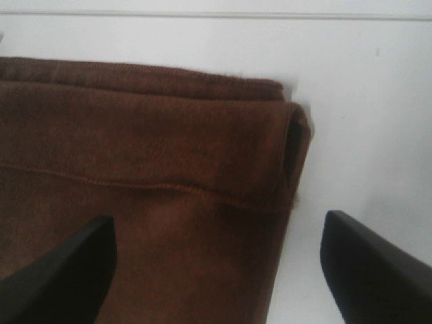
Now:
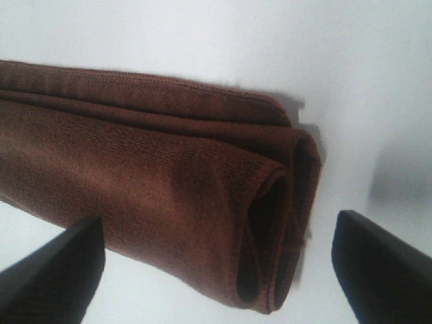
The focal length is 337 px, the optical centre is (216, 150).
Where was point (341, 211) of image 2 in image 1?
on the gripper
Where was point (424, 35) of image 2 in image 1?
out of view
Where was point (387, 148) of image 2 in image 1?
out of view
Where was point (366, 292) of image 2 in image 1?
on the gripper
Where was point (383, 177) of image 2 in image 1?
out of view
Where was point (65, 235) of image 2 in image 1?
on the gripper
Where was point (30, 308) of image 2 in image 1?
on the gripper
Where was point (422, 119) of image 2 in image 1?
out of view
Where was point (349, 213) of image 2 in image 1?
on the gripper
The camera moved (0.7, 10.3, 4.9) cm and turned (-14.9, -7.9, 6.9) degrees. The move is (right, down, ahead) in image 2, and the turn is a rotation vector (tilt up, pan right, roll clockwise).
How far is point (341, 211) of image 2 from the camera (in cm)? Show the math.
In image 1: it moves with the camera, so can't triangulate
Estimated depth ≈ 11.8 cm
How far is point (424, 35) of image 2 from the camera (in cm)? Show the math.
In image 1: out of view, so can't triangulate
Estimated depth ≈ 12.9 cm
